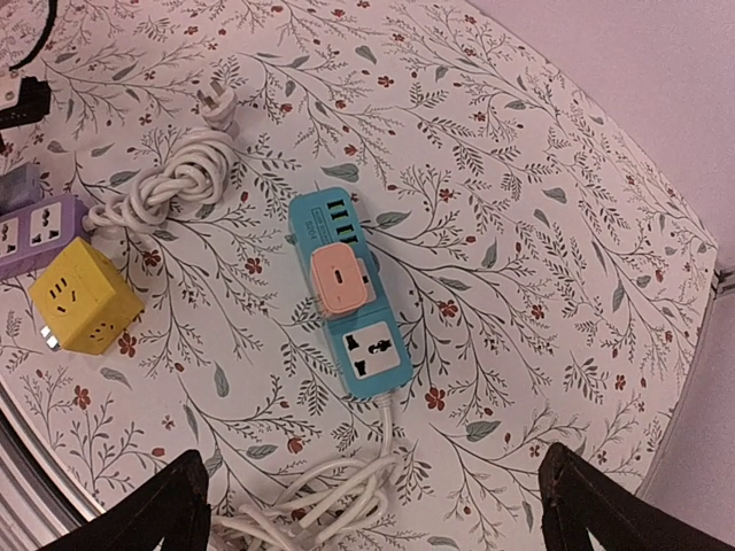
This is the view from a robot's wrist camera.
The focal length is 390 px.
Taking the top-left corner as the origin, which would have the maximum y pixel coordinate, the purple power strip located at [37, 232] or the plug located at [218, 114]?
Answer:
the purple power strip
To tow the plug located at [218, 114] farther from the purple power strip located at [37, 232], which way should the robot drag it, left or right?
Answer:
right
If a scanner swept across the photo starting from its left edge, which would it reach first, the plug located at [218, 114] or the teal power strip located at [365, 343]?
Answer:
the plug
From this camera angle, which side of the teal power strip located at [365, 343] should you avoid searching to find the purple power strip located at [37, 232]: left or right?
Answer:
right
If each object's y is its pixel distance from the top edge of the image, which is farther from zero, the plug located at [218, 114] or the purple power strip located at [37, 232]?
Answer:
the purple power strip
